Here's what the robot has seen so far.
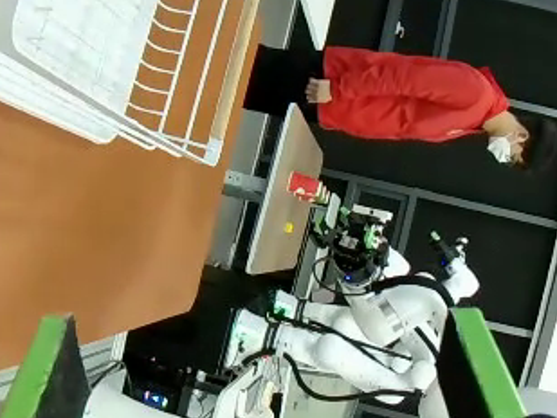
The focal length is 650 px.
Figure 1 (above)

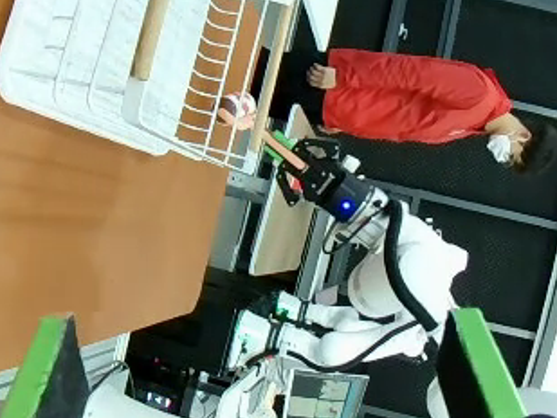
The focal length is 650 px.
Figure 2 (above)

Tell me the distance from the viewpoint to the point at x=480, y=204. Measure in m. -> 3.66 meters.
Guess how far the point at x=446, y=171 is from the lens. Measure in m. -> Its depth is about 3.71 meters.
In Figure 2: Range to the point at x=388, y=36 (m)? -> About 3.82 meters from the camera.
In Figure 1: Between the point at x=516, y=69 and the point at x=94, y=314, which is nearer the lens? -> Looks like the point at x=94, y=314.
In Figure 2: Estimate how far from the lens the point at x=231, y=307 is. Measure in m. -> The point at x=231, y=307 sits about 1.81 meters away.
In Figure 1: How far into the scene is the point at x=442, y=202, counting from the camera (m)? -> The camera is 3.71 meters from the point at x=442, y=202.
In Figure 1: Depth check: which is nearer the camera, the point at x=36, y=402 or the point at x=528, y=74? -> Closer: the point at x=36, y=402
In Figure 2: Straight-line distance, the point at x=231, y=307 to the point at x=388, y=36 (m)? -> Roughly 2.52 meters in a straight line.
